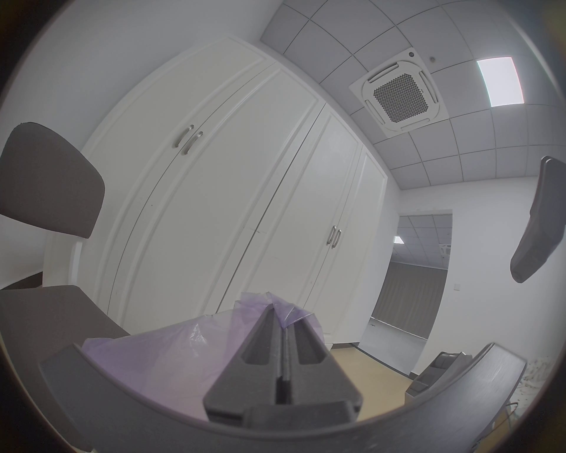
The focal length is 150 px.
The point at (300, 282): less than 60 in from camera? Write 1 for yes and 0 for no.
1
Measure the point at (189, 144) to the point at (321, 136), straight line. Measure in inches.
25.7 in
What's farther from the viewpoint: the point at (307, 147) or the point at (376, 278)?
the point at (376, 278)
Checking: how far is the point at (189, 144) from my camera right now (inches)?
18.1 in
